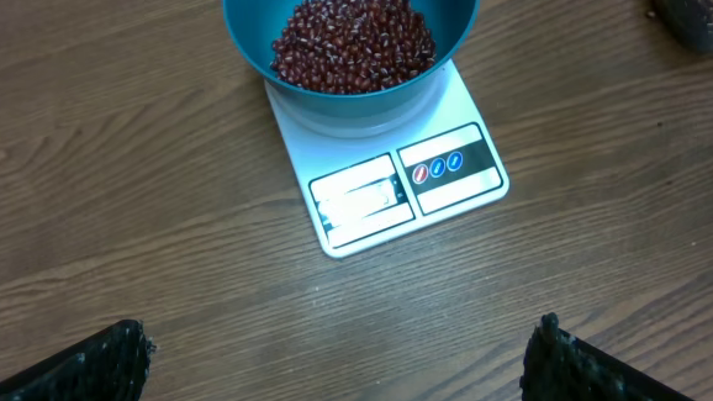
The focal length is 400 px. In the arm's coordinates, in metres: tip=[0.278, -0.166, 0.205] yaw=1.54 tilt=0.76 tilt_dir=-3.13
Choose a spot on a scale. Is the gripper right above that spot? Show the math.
Scale: at (397, 169)
Going straight down, the gripper lands at: (354, 333)
Gap right in the picture: about 0.034 m
Gap up in the picture: about 0.120 m
Picture right, in the arm's axes = (cos(yaw), sin(yaw)) = (cos(1.54), sin(1.54)) = (0.031, 1.000)
Picture up, in the arm's axes = (-sin(yaw), cos(yaw)) = (-1.000, 0.031)
Move = gap right * picture right + gap up * picture up = 0.034 * (0.031, 1.000) + 0.120 * (-1.000, 0.031) = (-0.119, 0.038) m
Goal = tip + move = (0.278, -0.166) + (-0.119, 0.038) = (0.159, -0.128) m
Distance to move = sqrt((-0.119)^2 + 0.038^2) = 0.125 m
Lined up (within 0.02 m)? 0.125 >= 0.02, so no
